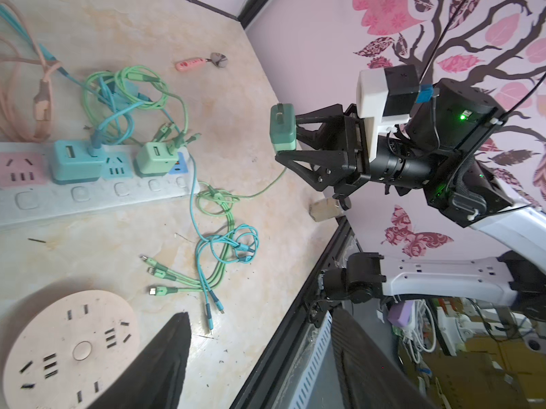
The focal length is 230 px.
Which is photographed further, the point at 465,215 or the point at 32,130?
the point at 465,215

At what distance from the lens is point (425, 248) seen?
77.9 centimetres

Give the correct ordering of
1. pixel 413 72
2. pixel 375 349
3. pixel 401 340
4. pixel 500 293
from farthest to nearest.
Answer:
pixel 401 340, pixel 500 293, pixel 413 72, pixel 375 349

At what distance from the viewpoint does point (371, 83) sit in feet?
0.68

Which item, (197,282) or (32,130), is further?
(197,282)

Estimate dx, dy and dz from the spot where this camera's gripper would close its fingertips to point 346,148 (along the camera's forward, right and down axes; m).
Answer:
(0.167, 0.089, -0.107)

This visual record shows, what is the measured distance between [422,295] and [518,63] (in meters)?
0.55

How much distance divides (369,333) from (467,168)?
1.945 feet

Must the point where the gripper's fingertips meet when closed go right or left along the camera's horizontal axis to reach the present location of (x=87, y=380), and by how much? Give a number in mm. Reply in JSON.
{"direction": "left", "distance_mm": 164}

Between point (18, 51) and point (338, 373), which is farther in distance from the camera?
point (18, 51)

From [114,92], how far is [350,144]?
324mm

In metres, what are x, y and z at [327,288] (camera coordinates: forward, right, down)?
(0.558, 0.127, 0.185)

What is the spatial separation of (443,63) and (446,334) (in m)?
1.28

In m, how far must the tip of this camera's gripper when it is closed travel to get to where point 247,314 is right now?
0.33

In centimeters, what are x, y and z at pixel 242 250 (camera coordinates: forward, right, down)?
(42.9, -5.9, 7.9)

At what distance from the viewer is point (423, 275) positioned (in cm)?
46.1

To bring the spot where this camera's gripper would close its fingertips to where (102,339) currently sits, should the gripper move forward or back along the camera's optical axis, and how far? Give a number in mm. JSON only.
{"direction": "forward", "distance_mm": 124}

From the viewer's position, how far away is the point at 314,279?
0.58m

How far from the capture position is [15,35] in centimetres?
25.5

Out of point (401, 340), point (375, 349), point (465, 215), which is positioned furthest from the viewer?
point (401, 340)

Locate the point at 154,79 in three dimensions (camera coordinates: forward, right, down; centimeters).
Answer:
(30.4, -16.6, -16.4)

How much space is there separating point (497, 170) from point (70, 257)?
0.91 metres

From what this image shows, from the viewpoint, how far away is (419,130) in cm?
27.8

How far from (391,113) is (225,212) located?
1.003 ft

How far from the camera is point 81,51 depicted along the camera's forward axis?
1.018 feet

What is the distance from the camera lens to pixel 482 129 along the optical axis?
0.26 m

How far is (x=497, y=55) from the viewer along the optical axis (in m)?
0.56
